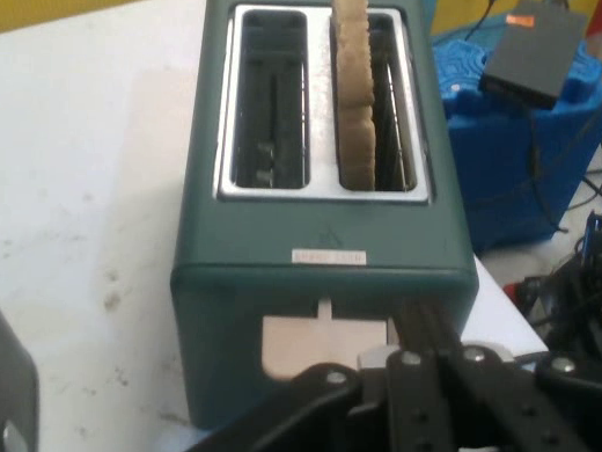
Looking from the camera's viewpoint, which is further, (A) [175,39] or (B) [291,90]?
(A) [175,39]

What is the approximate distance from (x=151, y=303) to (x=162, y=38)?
11.24 inches

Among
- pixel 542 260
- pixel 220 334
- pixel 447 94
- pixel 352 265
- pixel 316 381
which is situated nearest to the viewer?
pixel 316 381

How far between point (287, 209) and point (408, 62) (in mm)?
127

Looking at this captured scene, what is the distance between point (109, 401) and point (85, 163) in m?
0.199

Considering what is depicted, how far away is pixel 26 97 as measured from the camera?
57.2cm

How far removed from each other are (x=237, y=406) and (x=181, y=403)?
5.8 cm

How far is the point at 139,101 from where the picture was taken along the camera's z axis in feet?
1.894

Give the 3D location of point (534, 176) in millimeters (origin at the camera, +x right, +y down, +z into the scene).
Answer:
(337, -71, 1024)

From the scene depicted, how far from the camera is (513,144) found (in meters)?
0.996

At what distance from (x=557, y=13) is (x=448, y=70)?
0.193 metres

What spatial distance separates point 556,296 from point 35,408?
0.588 meters

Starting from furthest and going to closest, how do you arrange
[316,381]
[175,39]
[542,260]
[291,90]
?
[542,260]
[175,39]
[291,90]
[316,381]

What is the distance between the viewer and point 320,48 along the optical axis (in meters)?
0.375

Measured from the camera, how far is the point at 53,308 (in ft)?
1.463

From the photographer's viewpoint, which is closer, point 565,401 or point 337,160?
point 565,401

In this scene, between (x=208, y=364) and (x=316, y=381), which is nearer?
(x=316, y=381)

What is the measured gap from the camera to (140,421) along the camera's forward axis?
15.79 inches

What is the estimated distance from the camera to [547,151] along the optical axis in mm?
1005

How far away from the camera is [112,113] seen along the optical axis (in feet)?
1.859

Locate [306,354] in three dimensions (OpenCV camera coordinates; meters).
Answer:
(0.002, 0.051, 0.278)

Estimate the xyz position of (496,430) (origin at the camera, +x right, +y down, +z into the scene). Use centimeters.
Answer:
(3.3, 3.4, 11.9)

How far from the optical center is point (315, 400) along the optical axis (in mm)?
127
